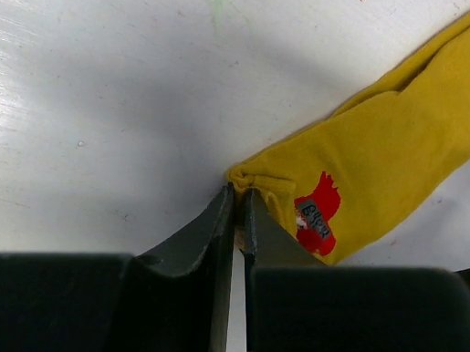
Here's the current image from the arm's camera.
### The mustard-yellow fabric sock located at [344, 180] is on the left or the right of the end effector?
right

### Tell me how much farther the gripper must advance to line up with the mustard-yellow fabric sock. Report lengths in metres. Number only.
0.016

